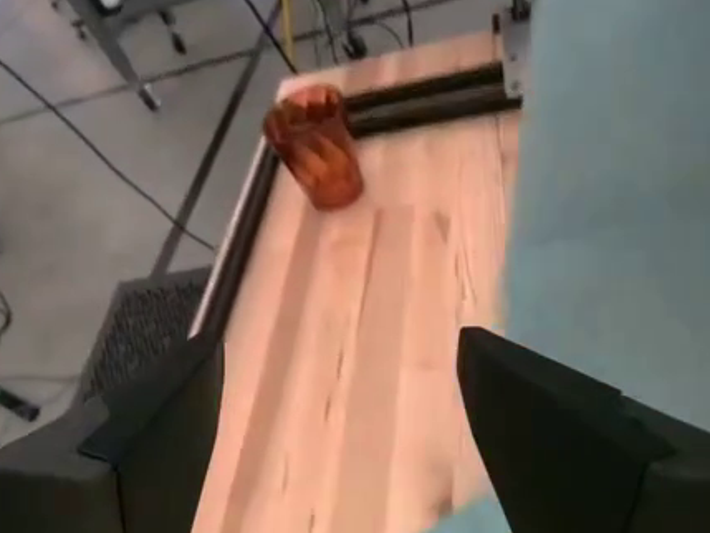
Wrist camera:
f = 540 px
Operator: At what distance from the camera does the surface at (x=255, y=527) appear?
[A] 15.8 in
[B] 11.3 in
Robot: A
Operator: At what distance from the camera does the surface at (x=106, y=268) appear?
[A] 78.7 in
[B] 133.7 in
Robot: A
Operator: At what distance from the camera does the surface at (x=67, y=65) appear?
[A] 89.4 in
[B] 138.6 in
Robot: B
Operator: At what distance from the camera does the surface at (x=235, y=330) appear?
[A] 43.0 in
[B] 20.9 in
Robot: B
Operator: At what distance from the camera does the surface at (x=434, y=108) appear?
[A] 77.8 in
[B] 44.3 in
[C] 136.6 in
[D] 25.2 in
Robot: D
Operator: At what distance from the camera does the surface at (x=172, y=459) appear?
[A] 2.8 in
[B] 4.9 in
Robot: A
